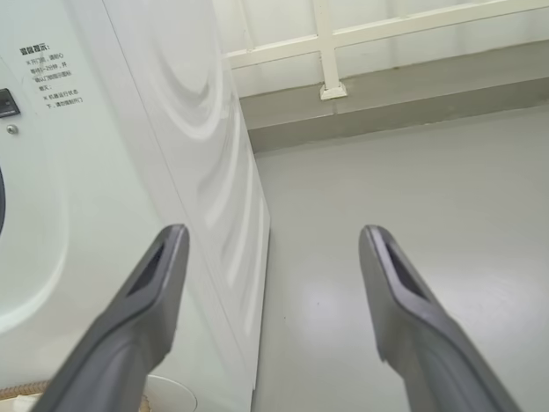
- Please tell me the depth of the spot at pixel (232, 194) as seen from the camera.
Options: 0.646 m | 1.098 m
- 0.646 m
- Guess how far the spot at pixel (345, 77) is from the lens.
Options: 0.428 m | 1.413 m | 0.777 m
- 1.413 m
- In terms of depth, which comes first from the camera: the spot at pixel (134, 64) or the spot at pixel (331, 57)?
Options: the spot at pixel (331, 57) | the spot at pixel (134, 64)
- the spot at pixel (134, 64)
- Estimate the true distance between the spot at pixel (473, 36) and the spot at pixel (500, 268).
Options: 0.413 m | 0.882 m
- 0.882 m
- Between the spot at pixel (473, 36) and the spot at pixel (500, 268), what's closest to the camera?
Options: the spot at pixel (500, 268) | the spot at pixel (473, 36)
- the spot at pixel (500, 268)
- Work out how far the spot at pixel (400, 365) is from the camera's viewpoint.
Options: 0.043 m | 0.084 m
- 0.084 m
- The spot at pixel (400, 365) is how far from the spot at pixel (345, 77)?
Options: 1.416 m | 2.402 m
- 1.416 m
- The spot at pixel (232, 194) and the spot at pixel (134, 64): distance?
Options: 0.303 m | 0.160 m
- 0.303 m
